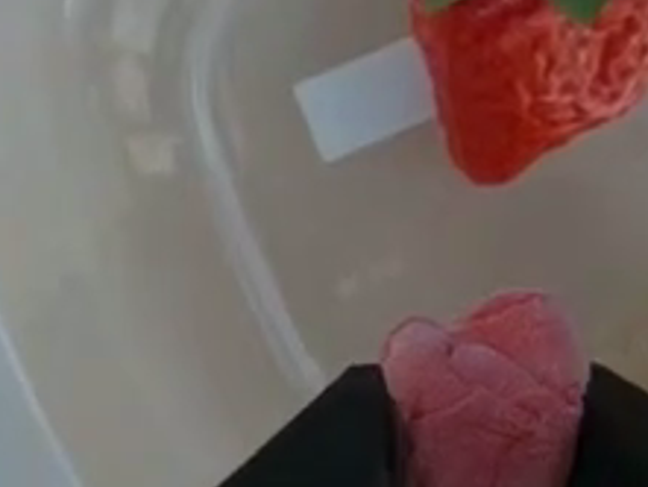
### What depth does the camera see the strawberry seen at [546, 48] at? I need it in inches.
approx. 4.4in

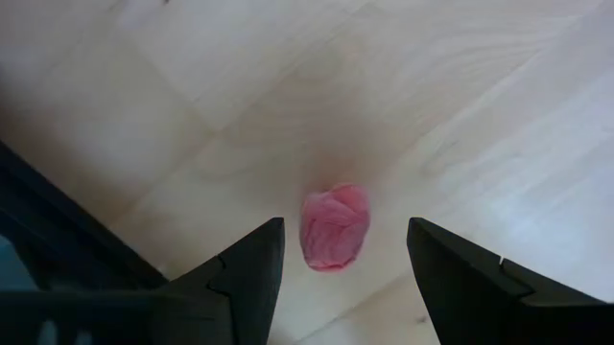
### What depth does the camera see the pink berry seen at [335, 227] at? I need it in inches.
approx. 3.9in

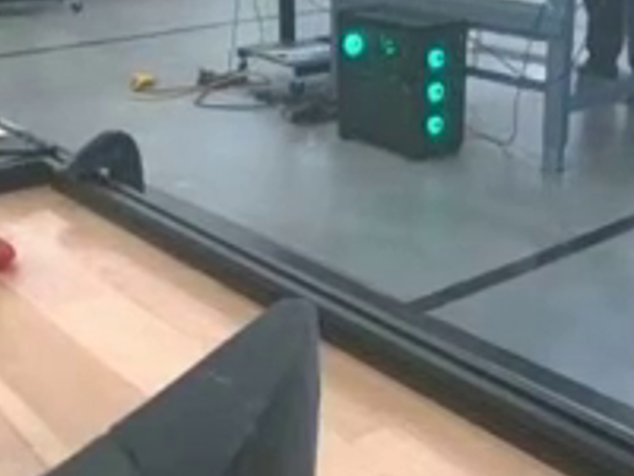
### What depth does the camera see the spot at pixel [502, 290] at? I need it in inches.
approx. 91.5in

